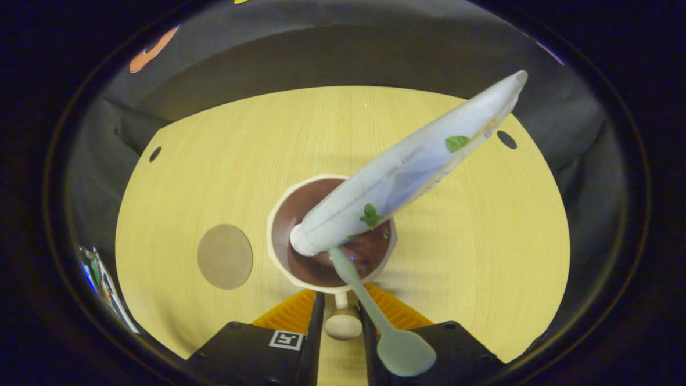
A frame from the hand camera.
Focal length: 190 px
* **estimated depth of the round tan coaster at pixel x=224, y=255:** 7.0 inches
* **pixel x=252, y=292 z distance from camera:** 6.2 inches
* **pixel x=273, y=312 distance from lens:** 3.3 inches
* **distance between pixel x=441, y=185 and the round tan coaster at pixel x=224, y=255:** 10.7 inches
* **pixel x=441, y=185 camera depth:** 8.2 inches
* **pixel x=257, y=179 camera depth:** 8.8 inches
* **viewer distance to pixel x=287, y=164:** 9.2 inches
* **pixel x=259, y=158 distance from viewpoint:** 9.5 inches
